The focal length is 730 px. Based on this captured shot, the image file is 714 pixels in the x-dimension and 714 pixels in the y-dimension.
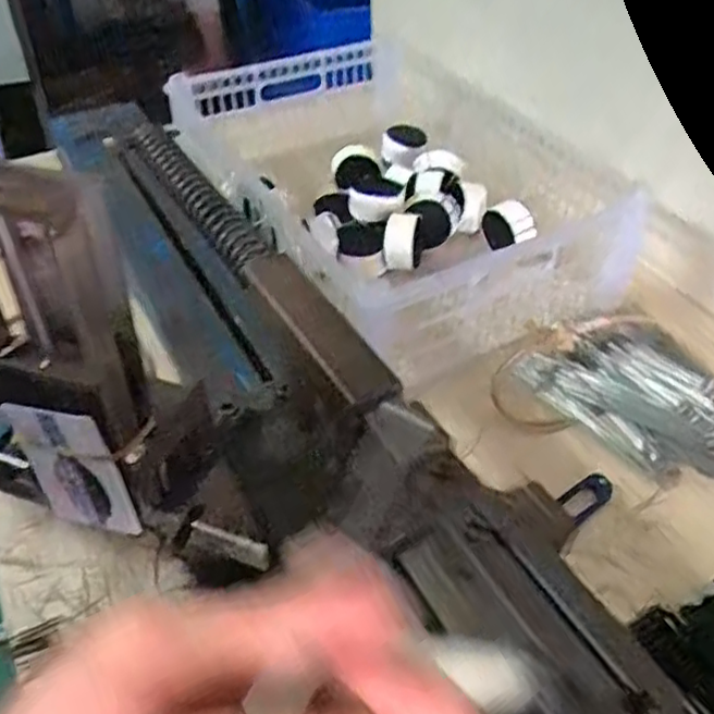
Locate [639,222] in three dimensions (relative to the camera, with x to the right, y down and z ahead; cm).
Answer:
(23.4, -11.1, 60.4)

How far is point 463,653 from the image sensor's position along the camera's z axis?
219mm

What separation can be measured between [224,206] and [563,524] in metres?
0.46

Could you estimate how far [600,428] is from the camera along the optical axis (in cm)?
53.8

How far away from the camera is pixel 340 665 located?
0.17m

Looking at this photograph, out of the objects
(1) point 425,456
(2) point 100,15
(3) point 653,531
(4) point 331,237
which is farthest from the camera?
(2) point 100,15

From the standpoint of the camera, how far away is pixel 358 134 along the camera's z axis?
32.46 inches

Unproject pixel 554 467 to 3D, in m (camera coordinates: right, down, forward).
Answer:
(0.141, 0.079, 0.521)

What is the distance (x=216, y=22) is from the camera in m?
1.89

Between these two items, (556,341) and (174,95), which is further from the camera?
(174,95)

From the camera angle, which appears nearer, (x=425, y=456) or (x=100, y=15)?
(x=425, y=456)

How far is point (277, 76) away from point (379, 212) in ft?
0.64

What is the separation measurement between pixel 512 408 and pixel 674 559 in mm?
148

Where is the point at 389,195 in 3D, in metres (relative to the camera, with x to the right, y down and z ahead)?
(0.029, -0.147, 0.665)

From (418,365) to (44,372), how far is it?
11.02 inches

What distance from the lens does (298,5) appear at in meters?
1.93

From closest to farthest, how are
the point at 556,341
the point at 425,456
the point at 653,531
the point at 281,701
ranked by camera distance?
the point at 281,701
the point at 425,456
the point at 653,531
the point at 556,341

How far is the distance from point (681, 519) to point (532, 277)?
0.667 feet

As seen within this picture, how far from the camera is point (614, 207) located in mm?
598

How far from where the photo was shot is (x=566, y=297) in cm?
61.0

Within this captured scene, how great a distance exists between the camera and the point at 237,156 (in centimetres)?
77.6

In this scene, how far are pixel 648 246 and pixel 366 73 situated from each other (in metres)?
0.37

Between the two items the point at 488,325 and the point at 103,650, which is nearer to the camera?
the point at 103,650
